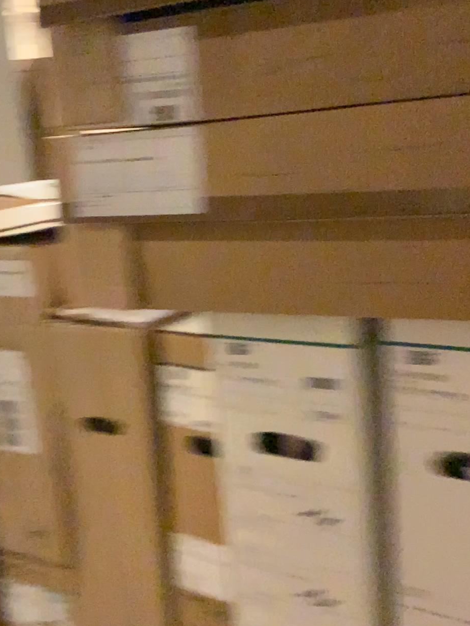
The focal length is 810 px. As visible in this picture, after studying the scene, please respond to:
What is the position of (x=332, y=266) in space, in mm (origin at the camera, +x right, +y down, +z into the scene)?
(102, -49, 855)

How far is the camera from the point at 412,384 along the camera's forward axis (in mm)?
910

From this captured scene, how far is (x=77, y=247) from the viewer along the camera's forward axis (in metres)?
1.25

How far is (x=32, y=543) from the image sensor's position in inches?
63.9

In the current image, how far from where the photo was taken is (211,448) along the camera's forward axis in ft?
4.25

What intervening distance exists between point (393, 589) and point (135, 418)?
556mm

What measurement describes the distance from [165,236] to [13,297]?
0.60m

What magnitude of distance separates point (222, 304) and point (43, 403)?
700 millimetres

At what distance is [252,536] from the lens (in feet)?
3.56

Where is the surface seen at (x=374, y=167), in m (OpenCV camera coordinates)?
(0.14, -0.14, 0.80)

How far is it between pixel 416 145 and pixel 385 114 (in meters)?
0.04

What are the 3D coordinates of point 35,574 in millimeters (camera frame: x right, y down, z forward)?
(-405, 531, 1637)

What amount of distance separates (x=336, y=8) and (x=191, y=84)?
0.18 m

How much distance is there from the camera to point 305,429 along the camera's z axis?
1.00m

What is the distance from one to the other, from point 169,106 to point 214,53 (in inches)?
3.1

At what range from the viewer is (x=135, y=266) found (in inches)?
39.2

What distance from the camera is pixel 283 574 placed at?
1066 mm

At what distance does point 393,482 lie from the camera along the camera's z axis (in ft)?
3.12
